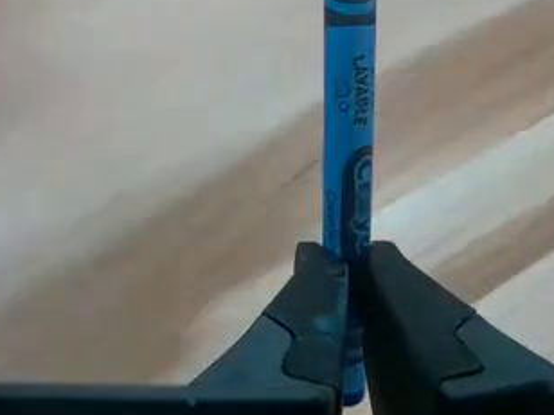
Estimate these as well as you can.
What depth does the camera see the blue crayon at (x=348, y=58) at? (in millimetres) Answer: 90 mm
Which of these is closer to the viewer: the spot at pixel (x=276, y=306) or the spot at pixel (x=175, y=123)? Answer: The spot at pixel (x=276, y=306)
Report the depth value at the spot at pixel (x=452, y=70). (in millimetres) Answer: 210 mm
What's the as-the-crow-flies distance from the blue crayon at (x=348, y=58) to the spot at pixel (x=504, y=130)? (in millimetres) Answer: 141 mm
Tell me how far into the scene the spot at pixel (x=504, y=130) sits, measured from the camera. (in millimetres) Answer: 211 mm
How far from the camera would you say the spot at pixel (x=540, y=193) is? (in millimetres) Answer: 211 mm
